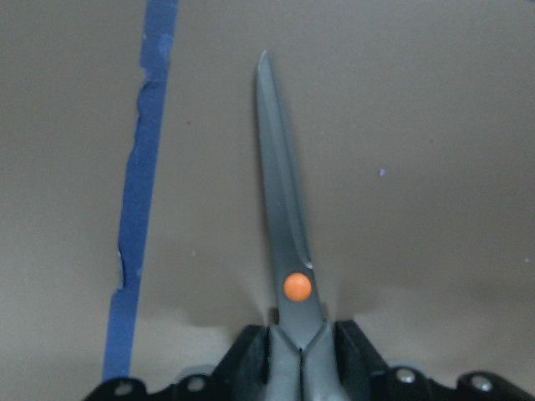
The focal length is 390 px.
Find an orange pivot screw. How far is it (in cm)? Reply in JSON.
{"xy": [298, 286], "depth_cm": 13.9}
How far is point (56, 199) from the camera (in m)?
0.137
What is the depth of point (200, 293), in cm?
14.6
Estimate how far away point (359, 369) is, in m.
0.129
